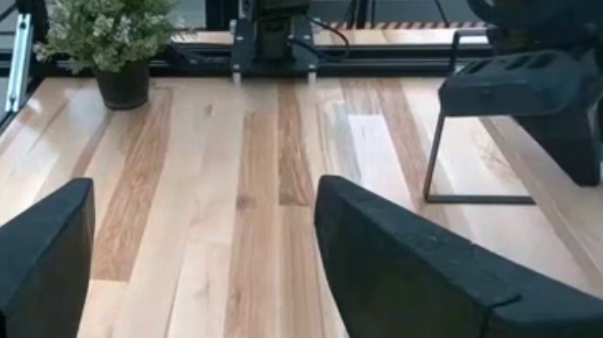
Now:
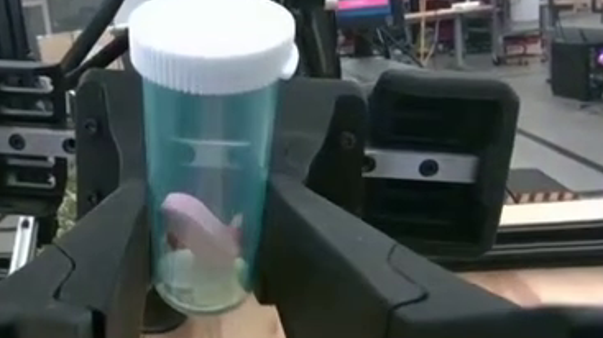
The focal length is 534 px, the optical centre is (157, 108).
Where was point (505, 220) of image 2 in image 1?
[410, 40]
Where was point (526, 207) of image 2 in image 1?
[433, 31]
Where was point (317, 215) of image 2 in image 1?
on the gripper
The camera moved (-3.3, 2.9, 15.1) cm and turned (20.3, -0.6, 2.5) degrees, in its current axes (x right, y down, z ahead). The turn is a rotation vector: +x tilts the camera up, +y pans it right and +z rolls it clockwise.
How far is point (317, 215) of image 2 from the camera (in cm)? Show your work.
Match in image 1: it moves with the camera, so can't triangulate
Depth by eye ≈ 8.8 cm
